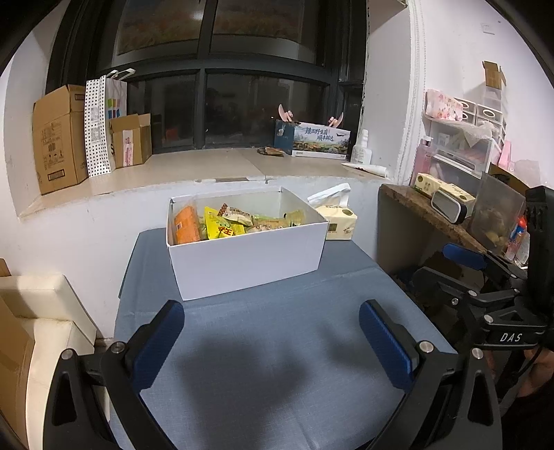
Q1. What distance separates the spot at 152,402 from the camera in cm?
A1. approx. 18.3 cm

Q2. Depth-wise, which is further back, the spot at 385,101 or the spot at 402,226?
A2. the spot at 402,226

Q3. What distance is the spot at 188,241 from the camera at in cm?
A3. approx. 36.1 cm

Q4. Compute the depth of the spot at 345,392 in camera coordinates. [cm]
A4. approx. 22.6 cm

